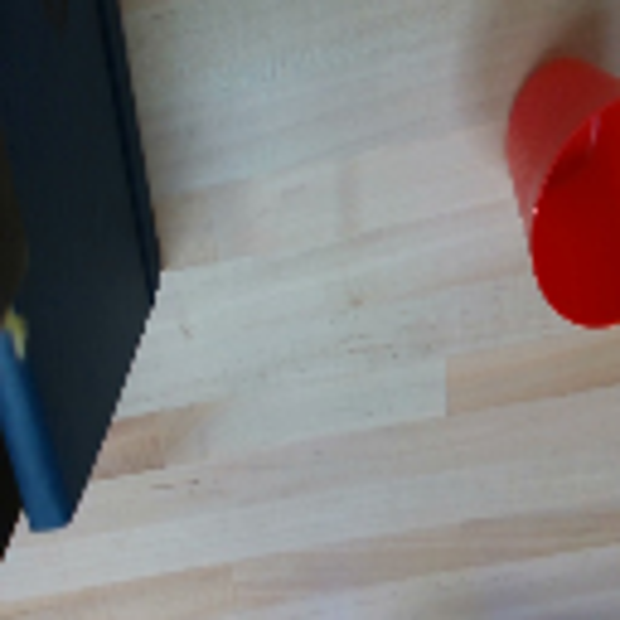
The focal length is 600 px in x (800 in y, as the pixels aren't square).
depth reading for point (380, 569) - 447 millimeters
the book at (70, 244) depth from viewpoint - 251 millimeters
point (530, 351) camera range - 382 millimeters
nearer the camera, point (186, 225) or point (41, 365) - Point (41, 365)
point (108, 36) distance from lens - 298 millimeters
distance from camera to point (99, 220) - 281 millimeters
